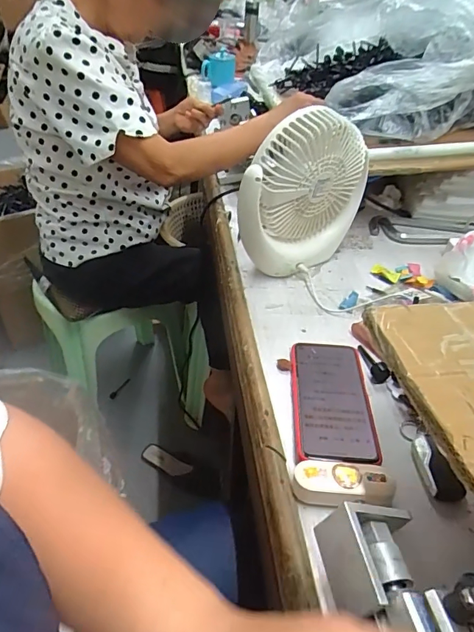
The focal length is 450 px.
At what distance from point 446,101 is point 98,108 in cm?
54.9

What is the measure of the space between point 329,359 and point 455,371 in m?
0.19

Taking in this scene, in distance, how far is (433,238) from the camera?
2.441 ft

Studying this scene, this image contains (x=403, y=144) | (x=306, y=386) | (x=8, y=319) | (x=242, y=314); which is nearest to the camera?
(x=306, y=386)

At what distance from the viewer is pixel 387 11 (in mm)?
899

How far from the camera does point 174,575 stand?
0.779 feet

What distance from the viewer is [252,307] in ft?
1.95

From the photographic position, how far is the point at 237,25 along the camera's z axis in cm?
250.2

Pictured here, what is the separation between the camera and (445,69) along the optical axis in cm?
73.6

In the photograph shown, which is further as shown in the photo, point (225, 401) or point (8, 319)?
point (8, 319)

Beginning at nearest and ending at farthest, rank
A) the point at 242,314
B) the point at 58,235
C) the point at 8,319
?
the point at 242,314 → the point at 58,235 → the point at 8,319

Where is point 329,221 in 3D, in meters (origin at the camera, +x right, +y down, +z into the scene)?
(0.134, -0.137, 0.656)

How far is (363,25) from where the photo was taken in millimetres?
1154

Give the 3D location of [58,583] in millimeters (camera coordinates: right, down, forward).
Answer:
(-93, 139, 236)

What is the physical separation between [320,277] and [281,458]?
31.3 centimetres

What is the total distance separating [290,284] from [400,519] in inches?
14.98

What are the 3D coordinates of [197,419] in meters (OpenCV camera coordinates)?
(-0.111, 0.287, 1.261)

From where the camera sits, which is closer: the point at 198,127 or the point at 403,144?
the point at 403,144

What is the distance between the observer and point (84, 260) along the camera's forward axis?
2.975 ft

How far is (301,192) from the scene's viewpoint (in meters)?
0.57

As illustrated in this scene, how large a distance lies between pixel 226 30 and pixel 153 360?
5.936 ft

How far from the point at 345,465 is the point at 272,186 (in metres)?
0.33

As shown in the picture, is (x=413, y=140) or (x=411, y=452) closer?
(x=411, y=452)
